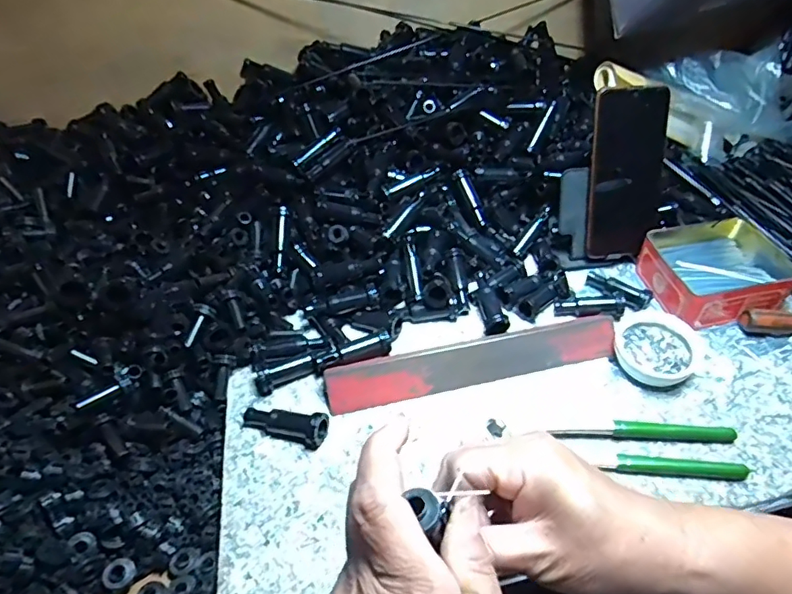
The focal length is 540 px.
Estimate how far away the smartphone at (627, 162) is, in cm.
54.4
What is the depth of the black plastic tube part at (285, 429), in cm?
42.5
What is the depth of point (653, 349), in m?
0.478
